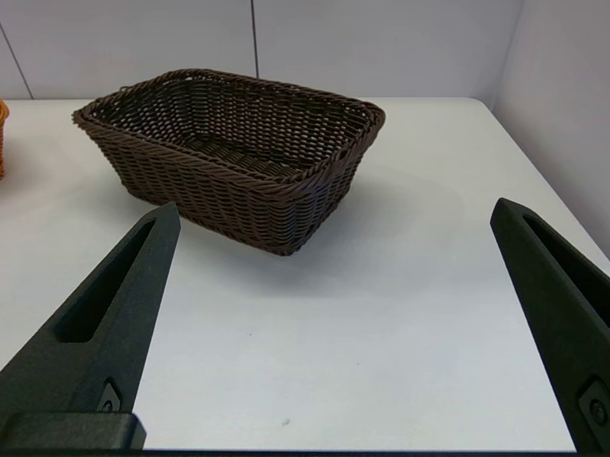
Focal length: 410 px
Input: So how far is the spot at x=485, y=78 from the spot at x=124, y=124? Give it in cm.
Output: 57.8
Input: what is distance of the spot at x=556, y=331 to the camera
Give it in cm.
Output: 9.2
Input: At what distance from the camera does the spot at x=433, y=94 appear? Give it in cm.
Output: 72.0
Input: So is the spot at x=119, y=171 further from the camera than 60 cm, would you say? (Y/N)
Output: N
